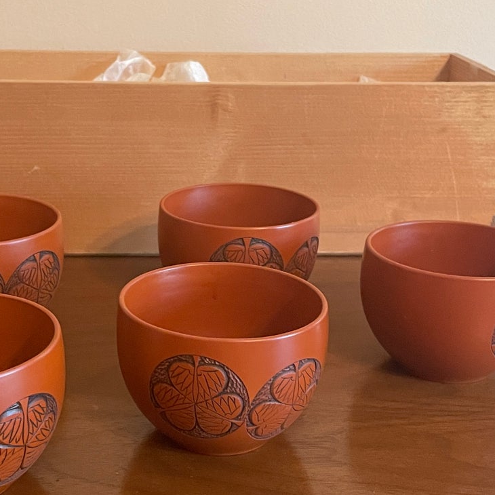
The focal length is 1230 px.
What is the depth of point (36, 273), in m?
0.56
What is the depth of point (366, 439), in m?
0.49
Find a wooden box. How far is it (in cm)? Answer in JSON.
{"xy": [211, 137], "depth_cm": 63.5}
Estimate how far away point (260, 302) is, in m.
0.52
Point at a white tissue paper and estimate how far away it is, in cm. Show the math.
Pixel: (146, 70)
Edge pixels: (95, 76), (207, 73)
Span in pixels = sqrt((207 - 95)^2 + (76 - 73)^2) = 112 px
Real span: about 6.6 cm
Depth = focal length * real span / span in pixels = 1230 * 6.6 / 112 = 72.5 cm
